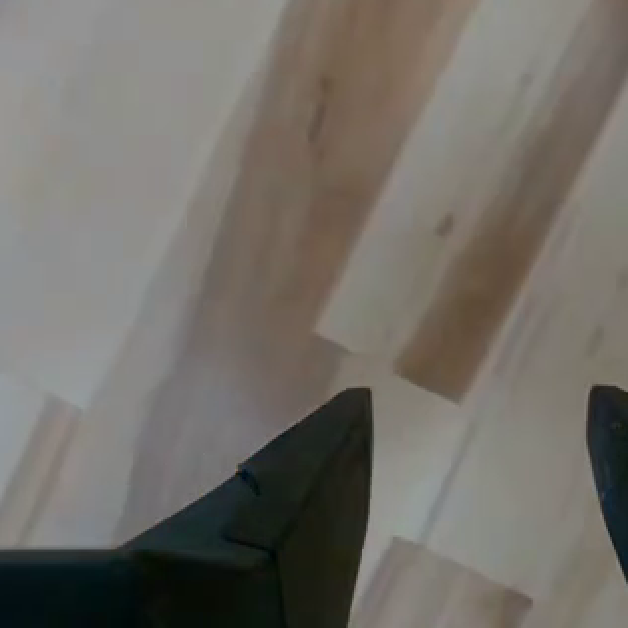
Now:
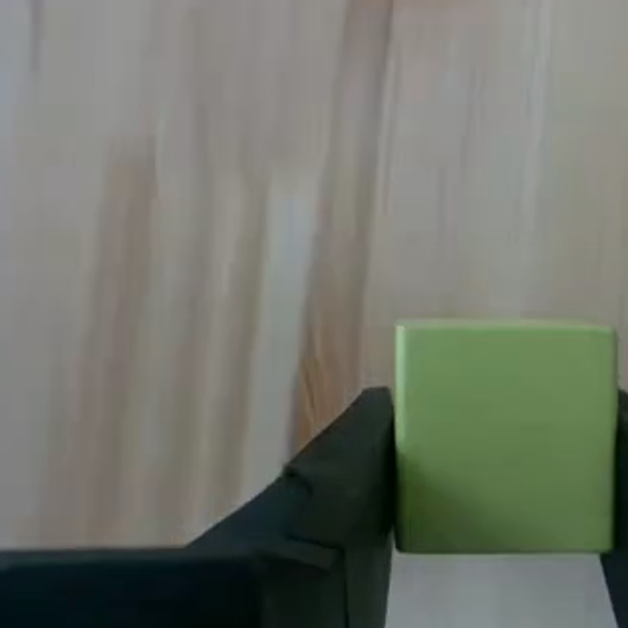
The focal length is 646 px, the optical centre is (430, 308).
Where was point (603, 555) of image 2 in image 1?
on the gripper
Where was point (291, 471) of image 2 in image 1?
on the gripper
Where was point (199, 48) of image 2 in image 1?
out of view
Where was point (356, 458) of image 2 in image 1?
on the gripper
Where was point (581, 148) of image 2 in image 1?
out of view
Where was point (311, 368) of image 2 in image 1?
out of view
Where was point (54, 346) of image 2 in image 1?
out of view
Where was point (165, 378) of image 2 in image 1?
out of view
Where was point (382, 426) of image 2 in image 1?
on the gripper
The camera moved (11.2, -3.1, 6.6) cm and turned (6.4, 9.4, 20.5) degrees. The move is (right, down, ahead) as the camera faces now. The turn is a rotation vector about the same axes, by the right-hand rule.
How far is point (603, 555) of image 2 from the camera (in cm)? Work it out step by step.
Match in image 1: it moves with the camera, so can't triangulate
Depth: about 8.8 cm
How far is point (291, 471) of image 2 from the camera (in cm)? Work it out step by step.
Match in image 1: it moves with the camera, so can't triangulate
Depth: about 7.4 cm
